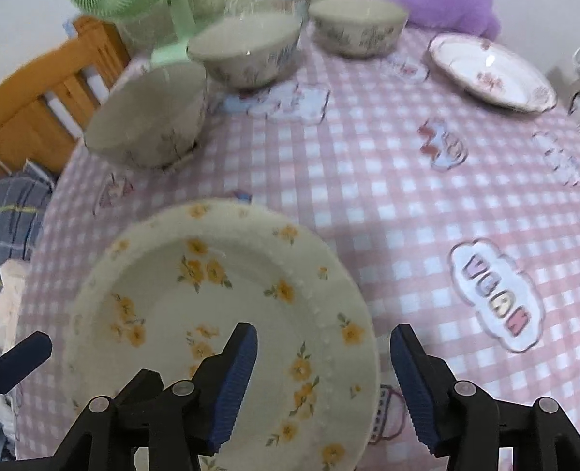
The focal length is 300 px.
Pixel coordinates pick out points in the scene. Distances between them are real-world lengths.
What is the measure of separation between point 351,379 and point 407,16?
14.44 inches

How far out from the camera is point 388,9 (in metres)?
0.29

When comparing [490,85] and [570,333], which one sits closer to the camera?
[570,333]

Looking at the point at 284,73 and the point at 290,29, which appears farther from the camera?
the point at 284,73

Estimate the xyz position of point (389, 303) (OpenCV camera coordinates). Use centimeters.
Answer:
(6.4, 4.4, 18.3)

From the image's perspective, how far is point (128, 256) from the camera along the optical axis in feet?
0.60

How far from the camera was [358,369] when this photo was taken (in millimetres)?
130

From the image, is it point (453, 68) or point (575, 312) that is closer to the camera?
point (575, 312)

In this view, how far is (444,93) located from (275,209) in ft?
0.79

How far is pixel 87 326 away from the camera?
163 millimetres

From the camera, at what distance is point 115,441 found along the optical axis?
5.5 cm

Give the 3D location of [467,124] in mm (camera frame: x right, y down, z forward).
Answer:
(179, -119, 254)

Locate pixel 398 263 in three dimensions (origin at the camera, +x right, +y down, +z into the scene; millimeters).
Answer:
(75, 19, 196)

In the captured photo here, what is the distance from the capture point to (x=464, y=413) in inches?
2.18

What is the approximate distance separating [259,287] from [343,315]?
5.6 cm

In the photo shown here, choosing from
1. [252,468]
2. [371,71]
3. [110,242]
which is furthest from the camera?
[371,71]

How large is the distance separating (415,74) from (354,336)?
32.1cm

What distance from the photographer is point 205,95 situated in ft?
0.74

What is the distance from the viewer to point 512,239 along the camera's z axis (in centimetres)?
19.0

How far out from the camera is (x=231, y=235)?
177 mm

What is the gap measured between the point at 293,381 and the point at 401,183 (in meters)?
0.17

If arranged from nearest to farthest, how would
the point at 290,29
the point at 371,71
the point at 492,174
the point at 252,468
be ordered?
the point at 252,468 → the point at 492,174 → the point at 290,29 → the point at 371,71

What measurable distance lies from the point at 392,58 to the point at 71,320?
0.44 m
